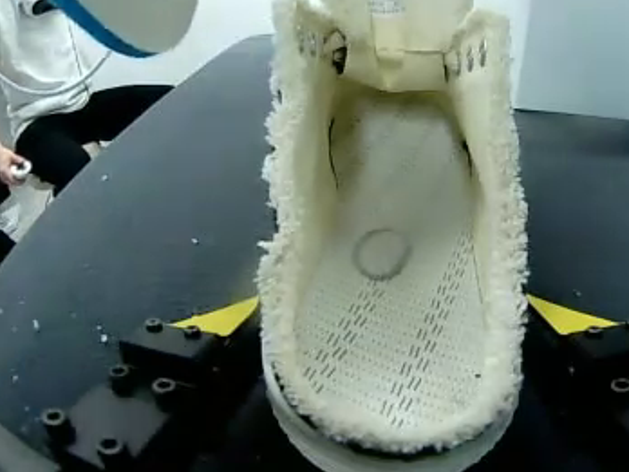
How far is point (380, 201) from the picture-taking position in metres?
0.165

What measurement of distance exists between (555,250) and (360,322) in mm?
104

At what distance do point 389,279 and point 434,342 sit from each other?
0.104ft

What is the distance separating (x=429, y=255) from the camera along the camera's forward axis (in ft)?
0.462

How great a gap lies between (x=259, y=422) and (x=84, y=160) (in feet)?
3.494

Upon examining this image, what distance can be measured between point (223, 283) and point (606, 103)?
0.361 m

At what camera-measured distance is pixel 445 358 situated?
0.345 feet

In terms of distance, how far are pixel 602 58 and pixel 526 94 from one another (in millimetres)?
86

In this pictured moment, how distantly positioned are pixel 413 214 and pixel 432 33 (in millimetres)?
90

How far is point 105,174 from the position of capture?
23.6 cm

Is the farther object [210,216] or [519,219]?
[210,216]

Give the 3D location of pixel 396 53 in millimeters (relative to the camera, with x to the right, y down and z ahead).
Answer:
(39, -91, 172)

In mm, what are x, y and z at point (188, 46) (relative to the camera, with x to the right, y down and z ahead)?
(-571, -762, 1413)

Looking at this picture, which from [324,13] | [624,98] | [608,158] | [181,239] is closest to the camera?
[324,13]

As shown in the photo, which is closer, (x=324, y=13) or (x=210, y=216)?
(x=324, y=13)

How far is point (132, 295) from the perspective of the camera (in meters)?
0.152

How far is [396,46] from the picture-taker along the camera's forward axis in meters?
0.169

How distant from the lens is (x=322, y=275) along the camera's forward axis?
0.141 metres

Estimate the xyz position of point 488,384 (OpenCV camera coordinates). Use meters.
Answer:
(0.036, 0.035, 0.074)

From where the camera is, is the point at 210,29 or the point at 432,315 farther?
the point at 210,29

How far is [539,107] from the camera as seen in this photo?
286mm

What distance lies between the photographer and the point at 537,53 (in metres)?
0.254

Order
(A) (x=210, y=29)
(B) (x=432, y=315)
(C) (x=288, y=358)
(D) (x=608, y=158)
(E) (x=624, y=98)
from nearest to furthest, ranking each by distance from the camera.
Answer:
(C) (x=288, y=358), (B) (x=432, y=315), (D) (x=608, y=158), (E) (x=624, y=98), (A) (x=210, y=29)
